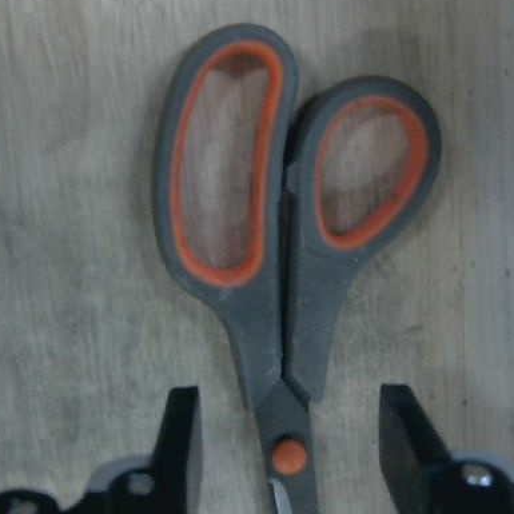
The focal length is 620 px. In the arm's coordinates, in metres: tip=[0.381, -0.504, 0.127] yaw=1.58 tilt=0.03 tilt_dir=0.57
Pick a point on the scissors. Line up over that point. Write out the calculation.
Scissors: pixel (266, 321)
Going straight down, the gripper lands at: (284, 392)
Error right in the picture ≈ -0.005 m
Error up in the picture ≈ 0.023 m
Picture right, in the arm's axes = (cos(yaw), sin(yaw)) = (cos(1.58), sin(1.58)) = (-0.009, 1.000)
Picture up, in the arm's axes = (-sin(yaw), cos(yaw)) = (-1.000, -0.009)
Move = error right × picture right + error up × picture up = -0.005 × (-0.009, 1.000) + 0.023 × (-1.000, -0.009) = (-0.023, -0.005) m
Goal = tip + move = (0.381, -0.504) + (-0.023, -0.005) = (0.358, -0.509) m
Length of the move = √((-0.023)² + (-0.005)²) = 0.024 m
Lined up before the move (within 0.02 m)? 0.024 ≥ 0.02, so no
